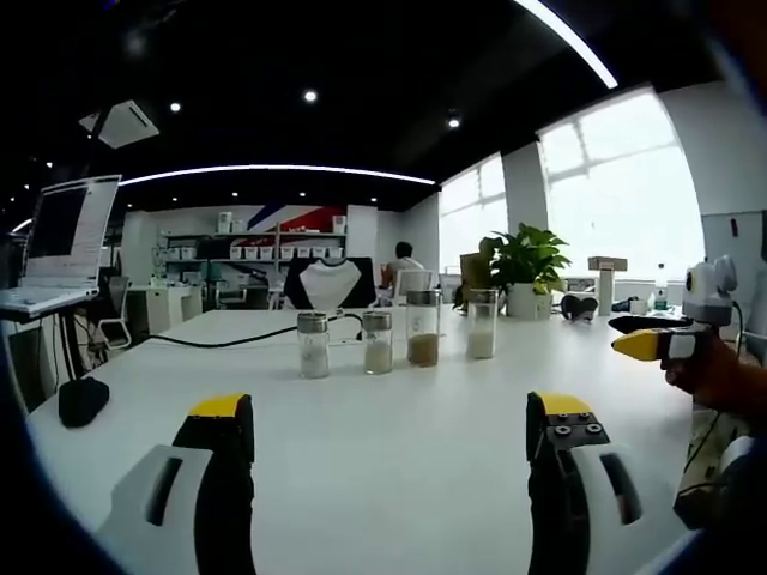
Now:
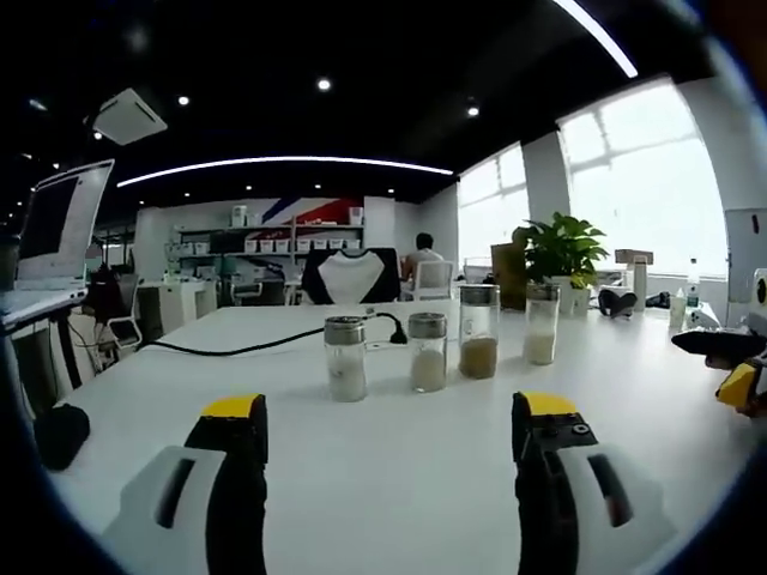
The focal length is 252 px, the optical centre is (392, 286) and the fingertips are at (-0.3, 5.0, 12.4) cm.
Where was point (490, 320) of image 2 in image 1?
[435, 319]
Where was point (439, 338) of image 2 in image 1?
[386, 331]
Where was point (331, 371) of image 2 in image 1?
[302, 356]
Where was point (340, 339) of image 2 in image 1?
[309, 328]
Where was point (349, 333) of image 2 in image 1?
[315, 324]
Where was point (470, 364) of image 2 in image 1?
[416, 354]
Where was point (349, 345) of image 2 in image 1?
[315, 333]
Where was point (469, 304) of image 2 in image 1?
[414, 305]
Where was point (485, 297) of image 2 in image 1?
[426, 299]
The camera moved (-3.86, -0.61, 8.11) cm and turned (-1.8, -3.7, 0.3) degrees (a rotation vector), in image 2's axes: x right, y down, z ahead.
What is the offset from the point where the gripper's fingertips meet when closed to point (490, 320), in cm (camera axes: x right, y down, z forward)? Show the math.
Match in image 1: (435, 319)
Lens distortion: too large to triangulate
Depth by eye ≈ 30.0 cm
Right of the camera ≈ 12.5 cm
Down from the camera ≈ 4.3 cm
From the fingertips = (right, down, depth) - fingertips = (12.5, 4.3, 30.0) - (-0.3, 5.0, 12.4) = (12.8, -0.7, 17.6) cm
Between the fingers? no
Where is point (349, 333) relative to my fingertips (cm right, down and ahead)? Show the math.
Match in image 1: (315, 324)
Lens distortion: too large to triangulate
Depth by eye ≈ 24.9 cm
Right of the camera = (x - centre x) · depth / focal length = (349 - 392) · 24.9 / 252 = -4.2 cm
Down from the camera = (y - centre y) · depth / focal length = (333 - 286) · 24.9 / 252 = 4.6 cm
From the fingertips = (right, down, depth) - fingertips = (-4.2, 4.6, 24.9) - (-0.3, 5.0, 12.4) = (-3.9, -0.4, 12.5) cm
Between the fingers? no
